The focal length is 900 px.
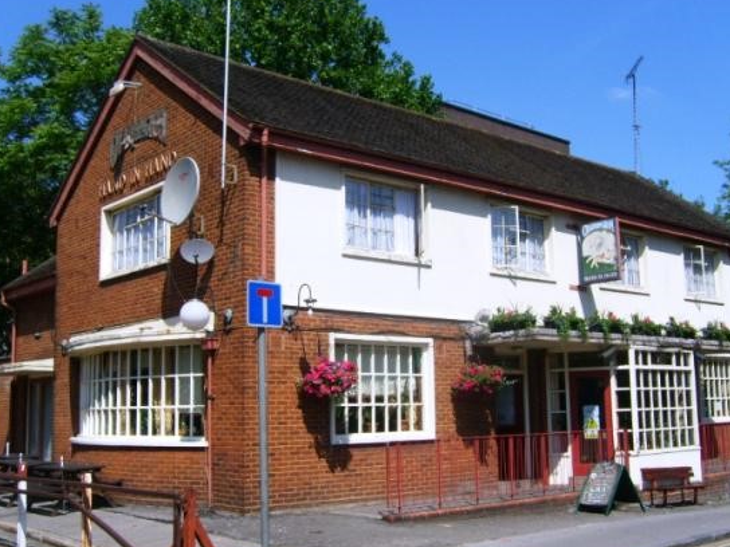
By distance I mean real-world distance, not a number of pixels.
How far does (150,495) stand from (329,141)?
266 inches

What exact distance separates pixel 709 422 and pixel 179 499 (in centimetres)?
1493

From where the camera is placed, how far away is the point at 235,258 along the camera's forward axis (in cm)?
1309

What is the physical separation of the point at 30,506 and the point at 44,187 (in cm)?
1628

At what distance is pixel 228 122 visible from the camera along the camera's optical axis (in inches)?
525

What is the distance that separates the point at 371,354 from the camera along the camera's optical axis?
14108 millimetres

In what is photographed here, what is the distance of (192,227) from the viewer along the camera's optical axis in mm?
14034

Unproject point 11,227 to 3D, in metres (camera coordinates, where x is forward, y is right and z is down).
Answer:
(28.63, -11.20, -1.47)

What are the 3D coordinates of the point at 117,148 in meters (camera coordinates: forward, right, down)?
(16.56, -4.55, -2.31)

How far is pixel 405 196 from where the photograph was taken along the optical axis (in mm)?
14945

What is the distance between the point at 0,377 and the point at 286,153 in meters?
11.8

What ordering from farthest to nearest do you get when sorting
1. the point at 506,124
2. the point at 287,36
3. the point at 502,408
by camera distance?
the point at 506,124, the point at 287,36, the point at 502,408

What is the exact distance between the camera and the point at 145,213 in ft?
51.6

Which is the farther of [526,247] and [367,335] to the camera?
[526,247]

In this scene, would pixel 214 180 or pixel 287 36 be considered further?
pixel 287 36

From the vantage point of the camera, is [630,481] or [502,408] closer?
[630,481]

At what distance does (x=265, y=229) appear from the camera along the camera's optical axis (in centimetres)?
1297

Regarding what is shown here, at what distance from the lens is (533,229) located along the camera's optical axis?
17.1 m

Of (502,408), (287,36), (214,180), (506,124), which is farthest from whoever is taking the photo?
(506,124)

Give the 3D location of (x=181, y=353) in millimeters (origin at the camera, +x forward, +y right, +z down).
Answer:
(14146, -2864, 1248)

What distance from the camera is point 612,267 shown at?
16.7 m

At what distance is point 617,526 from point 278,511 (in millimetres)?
4626

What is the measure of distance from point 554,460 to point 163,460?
627cm
